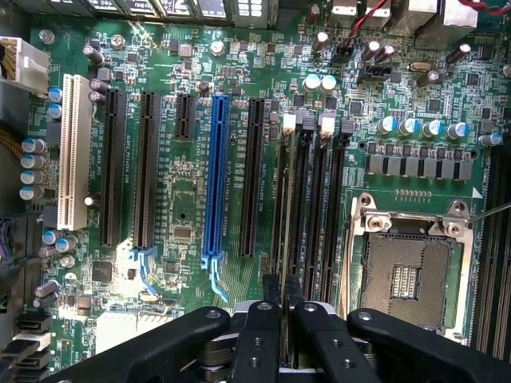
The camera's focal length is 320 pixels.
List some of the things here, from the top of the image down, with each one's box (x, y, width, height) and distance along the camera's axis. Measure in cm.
green computer motherboard: [31, 16, 480, 355]; 18.2 cm
white cable connector: [0, 36, 50, 59]; 16.1 cm

